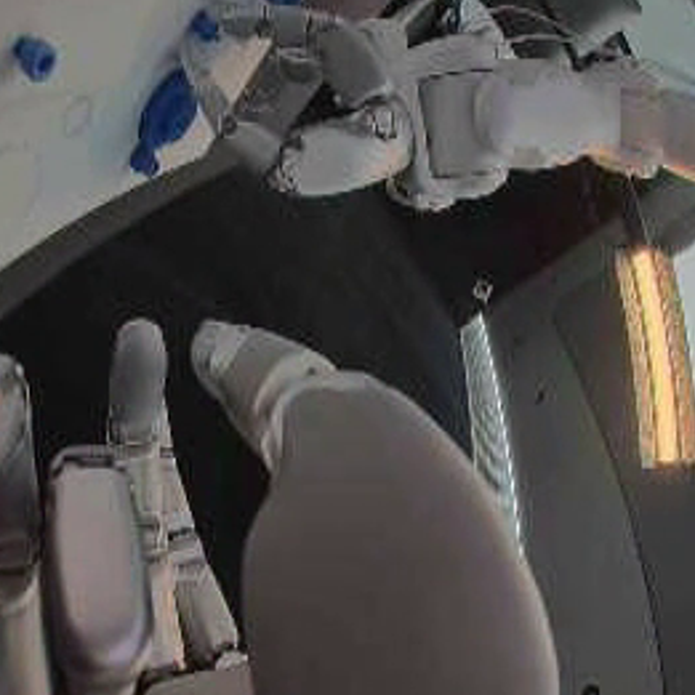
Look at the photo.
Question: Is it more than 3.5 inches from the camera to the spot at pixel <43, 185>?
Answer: Yes.

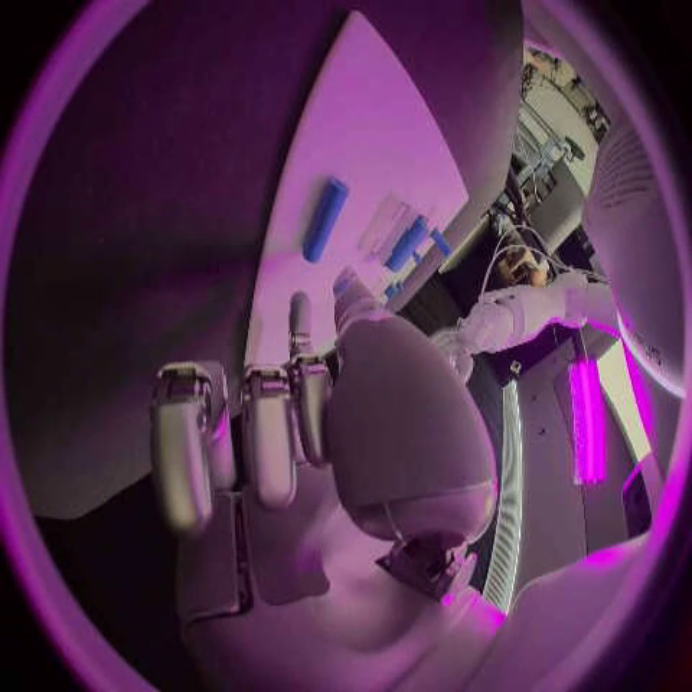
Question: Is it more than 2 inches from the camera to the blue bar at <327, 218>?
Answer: Yes.

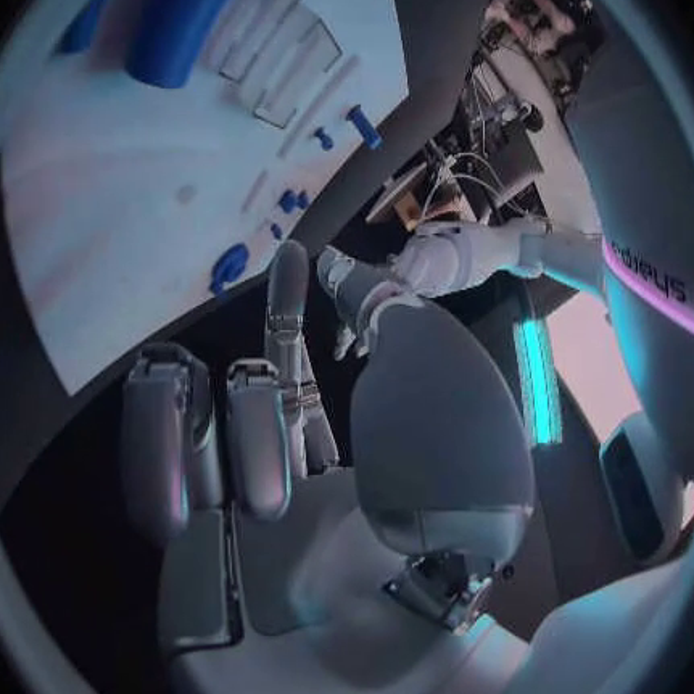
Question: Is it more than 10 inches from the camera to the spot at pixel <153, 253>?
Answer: No.

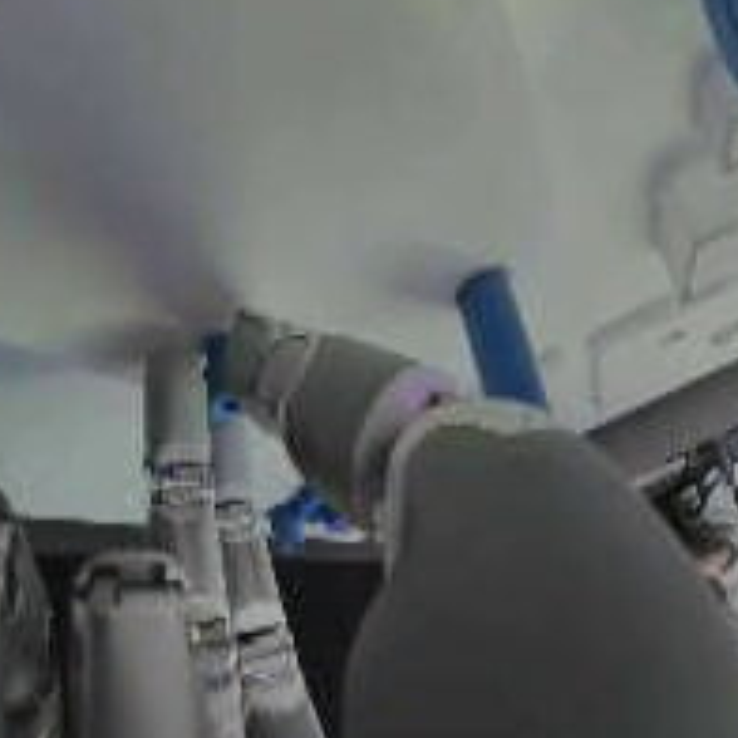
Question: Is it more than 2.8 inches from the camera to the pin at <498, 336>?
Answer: Yes.

